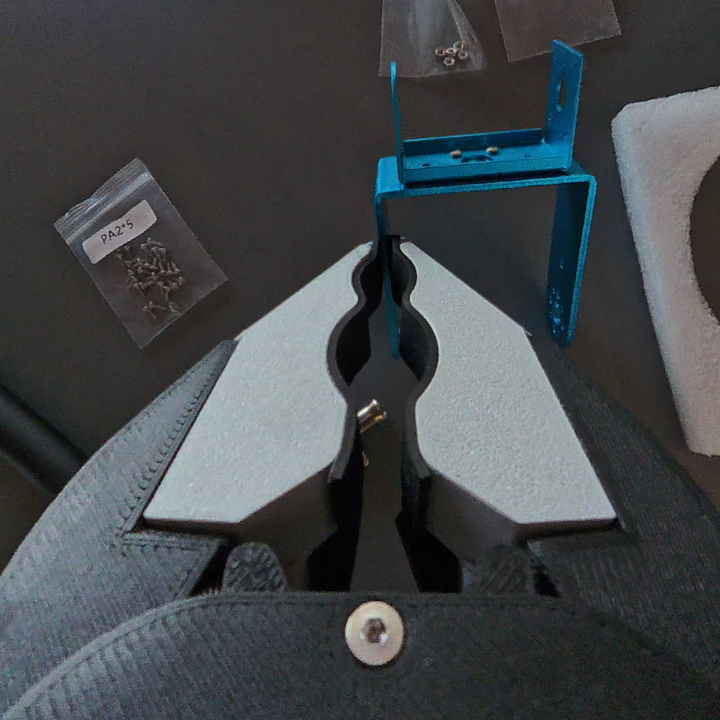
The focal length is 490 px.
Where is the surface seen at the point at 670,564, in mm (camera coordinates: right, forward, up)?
(38, 61, -24)

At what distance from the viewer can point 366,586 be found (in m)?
0.180

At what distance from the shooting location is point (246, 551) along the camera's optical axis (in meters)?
0.066

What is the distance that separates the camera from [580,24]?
162 millimetres

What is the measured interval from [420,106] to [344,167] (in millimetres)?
37

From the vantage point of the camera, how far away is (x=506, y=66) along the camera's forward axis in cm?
16.7

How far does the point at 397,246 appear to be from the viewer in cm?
12.7

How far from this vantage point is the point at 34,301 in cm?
19.4

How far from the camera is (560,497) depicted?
0.226 feet

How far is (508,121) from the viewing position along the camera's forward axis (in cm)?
16.8

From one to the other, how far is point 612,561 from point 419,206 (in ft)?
0.452

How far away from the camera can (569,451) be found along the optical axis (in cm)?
7.4

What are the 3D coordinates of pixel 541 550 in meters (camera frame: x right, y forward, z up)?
(0.023, 0.064, -0.023)

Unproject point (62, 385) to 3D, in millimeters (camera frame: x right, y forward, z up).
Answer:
(-109, 193, -7)
